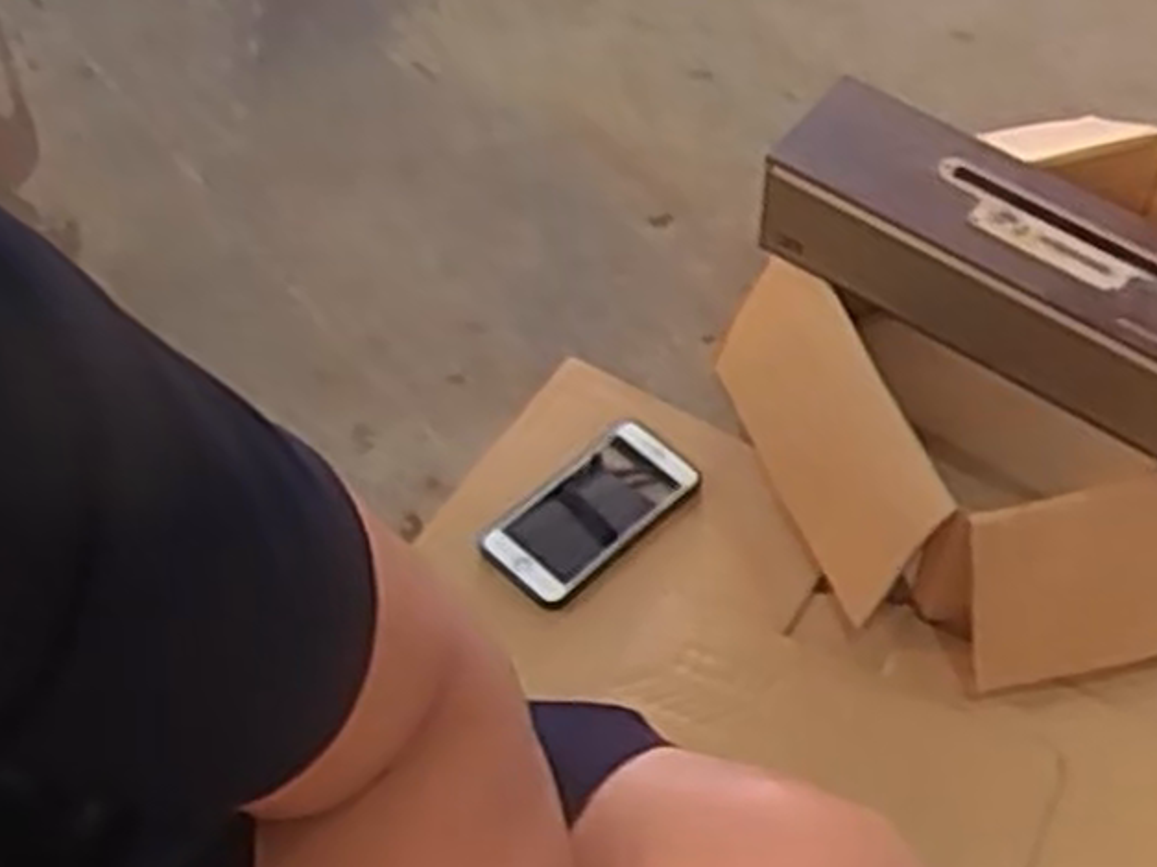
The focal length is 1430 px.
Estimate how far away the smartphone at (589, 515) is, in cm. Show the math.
Opposite edges: (509, 581), (666, 444)
Real span across the line of sight ≈ 15.3 cm
Apparent span = √((666 − 509)² + (581 − 444)²) = 208 px
Depth = focal length × real span / apparent span = 1430 × 15.3 / 208 = 105.2 cm
